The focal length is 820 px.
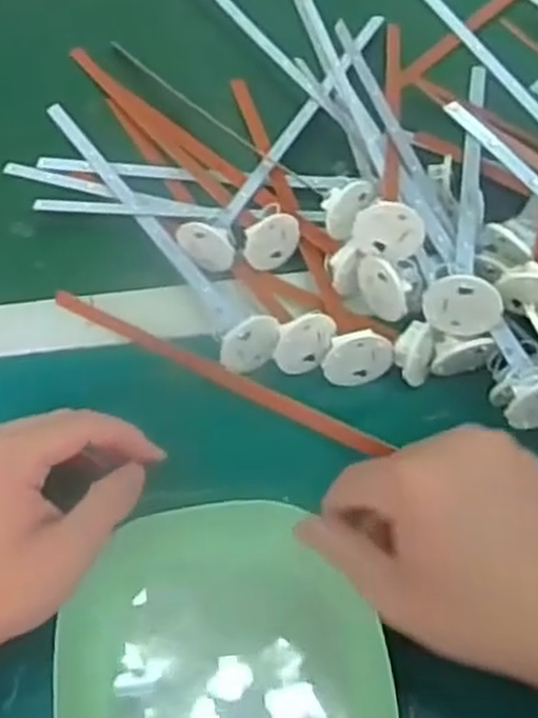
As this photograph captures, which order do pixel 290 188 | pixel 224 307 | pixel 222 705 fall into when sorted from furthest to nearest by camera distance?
pixel 290 188, pixel 224 307, pixel 222 705

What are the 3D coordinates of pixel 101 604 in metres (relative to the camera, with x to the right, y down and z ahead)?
(-0.081, 0.118, 0.404)

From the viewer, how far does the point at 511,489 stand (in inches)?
13.35

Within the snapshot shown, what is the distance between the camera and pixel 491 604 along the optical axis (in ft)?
1.078

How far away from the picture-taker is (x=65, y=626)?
0.397m

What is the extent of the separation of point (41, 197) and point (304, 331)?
228 millimetres

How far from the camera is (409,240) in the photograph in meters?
0.472

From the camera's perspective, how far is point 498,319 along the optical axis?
1.431 ft

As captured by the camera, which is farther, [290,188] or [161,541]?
[290,188]

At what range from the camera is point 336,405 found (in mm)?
491

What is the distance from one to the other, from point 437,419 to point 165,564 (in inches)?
6.61

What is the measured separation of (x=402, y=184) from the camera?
51.7 centimetres

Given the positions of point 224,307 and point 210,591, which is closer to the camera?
point 210,591

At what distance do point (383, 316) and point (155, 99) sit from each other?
0.260 m

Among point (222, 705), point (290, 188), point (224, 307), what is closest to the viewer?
point (222, 705)

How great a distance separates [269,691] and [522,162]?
30.9cm

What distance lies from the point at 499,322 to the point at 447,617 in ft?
0.551

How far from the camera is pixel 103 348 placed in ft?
1.617

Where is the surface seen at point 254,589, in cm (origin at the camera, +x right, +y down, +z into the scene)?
(-0.8, 10.8, 40.2)

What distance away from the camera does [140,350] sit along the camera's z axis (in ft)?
1.602

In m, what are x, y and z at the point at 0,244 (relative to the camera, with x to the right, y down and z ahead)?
(-0.185, -0.079, 0.551)

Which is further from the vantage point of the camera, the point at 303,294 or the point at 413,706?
the point at 303,294
